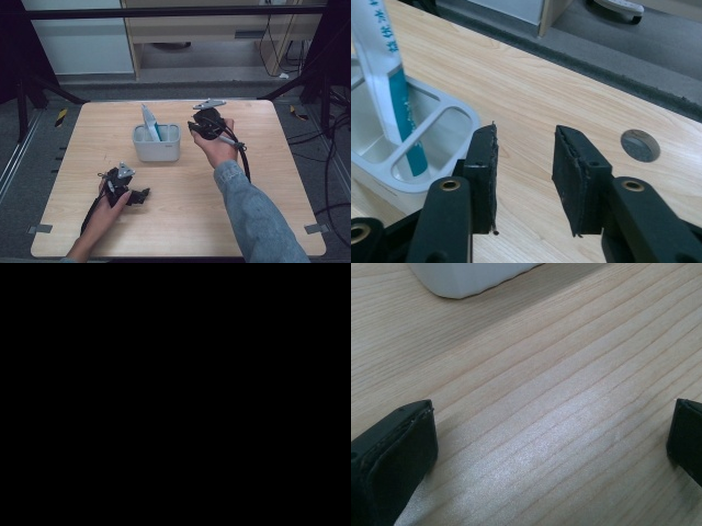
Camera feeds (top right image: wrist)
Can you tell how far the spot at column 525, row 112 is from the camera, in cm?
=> 33.9
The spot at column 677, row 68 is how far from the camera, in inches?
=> 57.8
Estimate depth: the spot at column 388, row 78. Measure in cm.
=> 17.7
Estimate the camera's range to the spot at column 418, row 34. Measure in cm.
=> 41.2
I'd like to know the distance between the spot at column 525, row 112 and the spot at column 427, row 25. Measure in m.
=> 0.255
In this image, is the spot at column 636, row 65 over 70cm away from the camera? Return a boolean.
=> True
